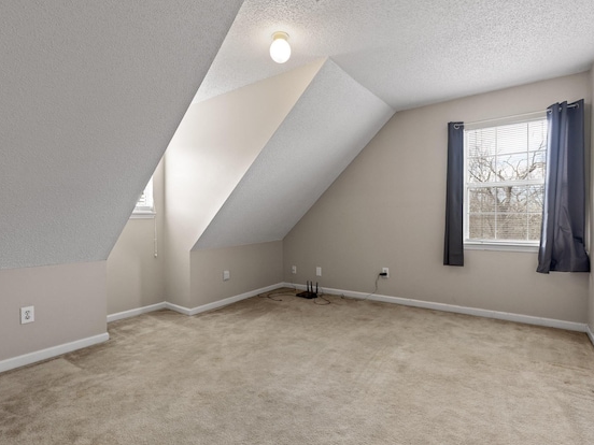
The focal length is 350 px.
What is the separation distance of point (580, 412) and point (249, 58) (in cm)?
310

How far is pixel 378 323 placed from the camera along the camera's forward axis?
135 inches

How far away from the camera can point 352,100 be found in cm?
336

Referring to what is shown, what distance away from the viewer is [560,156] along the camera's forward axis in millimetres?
3051

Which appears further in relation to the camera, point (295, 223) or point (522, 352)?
point (295, 223)

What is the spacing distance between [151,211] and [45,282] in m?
1.34

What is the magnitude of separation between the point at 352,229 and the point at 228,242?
1559 millimetres

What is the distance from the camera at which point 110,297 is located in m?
3.48

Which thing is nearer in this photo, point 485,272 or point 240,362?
point 240,362

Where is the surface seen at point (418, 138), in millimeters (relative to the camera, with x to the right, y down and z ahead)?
(1366, -953, 3927)

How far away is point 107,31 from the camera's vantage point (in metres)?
1.53

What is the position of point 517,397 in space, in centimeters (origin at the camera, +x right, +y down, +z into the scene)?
(129, 102, 204)

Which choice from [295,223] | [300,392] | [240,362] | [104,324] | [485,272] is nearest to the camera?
[300,392]

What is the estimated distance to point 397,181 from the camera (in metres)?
4.08

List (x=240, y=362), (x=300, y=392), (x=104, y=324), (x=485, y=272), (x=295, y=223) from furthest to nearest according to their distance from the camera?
(x=295, y=223), (x=485, y=272), (x=104, y=324), (x=240, y=362), (x=300, y=392)

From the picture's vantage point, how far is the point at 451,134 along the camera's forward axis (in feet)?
12.1

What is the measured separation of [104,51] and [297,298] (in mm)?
3443

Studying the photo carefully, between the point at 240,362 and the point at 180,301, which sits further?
the point at 180,301

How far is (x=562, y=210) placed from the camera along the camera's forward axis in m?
3.06

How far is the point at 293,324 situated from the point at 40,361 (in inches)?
80.5

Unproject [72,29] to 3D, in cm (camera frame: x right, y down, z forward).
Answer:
(-93, -80, 144)

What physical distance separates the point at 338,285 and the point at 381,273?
2.10ft

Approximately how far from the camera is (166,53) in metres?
1.77
